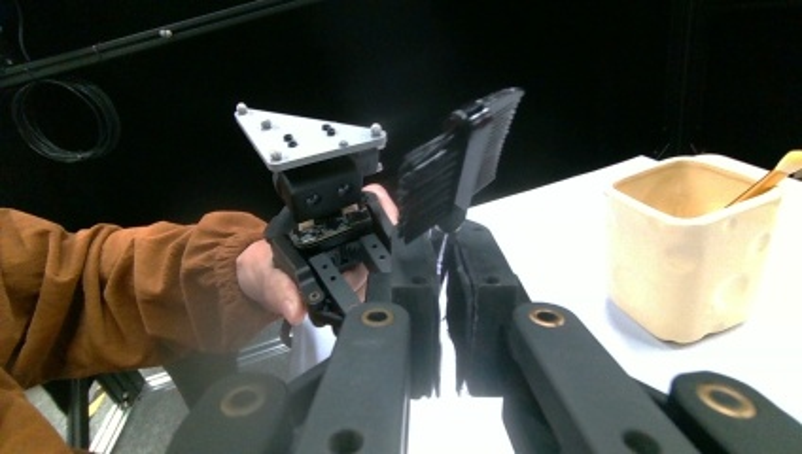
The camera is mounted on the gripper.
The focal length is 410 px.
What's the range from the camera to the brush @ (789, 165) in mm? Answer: 248 mm
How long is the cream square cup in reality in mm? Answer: 138 mm
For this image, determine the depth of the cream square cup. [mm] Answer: 255 mm
